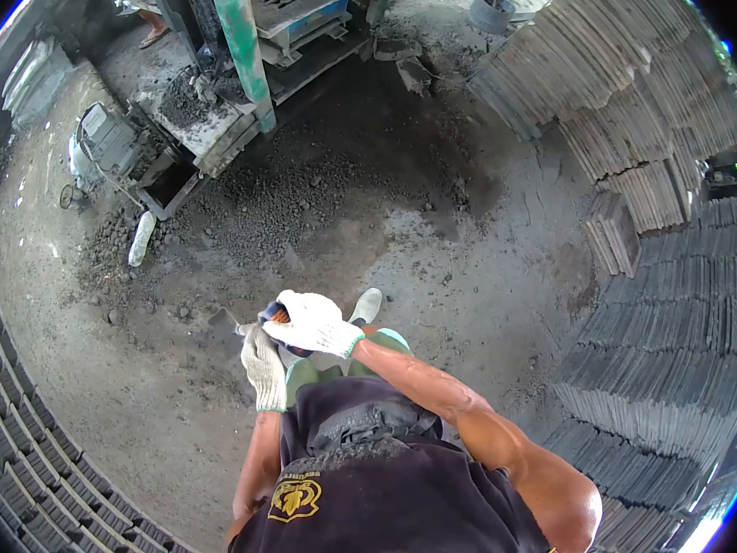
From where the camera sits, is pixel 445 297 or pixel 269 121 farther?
pixel 445 297

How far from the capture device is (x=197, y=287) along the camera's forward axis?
1143 millimetres

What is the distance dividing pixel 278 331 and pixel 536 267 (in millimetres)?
1440

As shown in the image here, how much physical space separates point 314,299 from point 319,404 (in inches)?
8.93

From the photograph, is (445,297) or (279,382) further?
(445,297)

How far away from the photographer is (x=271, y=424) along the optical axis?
15.28 inches

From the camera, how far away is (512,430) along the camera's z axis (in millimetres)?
258

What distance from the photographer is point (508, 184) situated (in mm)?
1355

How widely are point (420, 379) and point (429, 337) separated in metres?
1.006

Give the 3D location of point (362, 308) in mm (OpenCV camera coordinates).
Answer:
(-25, 138, 1218)

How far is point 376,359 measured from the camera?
1.300 ft

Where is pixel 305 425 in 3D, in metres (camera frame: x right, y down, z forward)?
(-0.114, 0.274, 0.461)

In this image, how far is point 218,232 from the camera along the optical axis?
1168 millimetres

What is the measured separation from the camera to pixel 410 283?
1331 mm

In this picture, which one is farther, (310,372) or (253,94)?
(253,94)

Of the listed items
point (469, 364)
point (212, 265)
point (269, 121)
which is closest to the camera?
point (269, 121)

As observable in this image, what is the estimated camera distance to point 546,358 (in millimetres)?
1389

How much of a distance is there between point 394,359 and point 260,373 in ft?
0.691

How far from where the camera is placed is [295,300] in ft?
1.403

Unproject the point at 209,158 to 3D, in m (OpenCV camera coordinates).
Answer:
(-0.593, -0.450, 0.877)

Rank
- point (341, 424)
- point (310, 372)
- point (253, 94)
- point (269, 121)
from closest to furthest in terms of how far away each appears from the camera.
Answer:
point (341, 424) < point (310, 372) < point (253, 94) < point (269, 121)

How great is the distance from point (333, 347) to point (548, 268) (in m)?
1.449

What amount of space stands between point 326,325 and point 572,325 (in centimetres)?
164.7
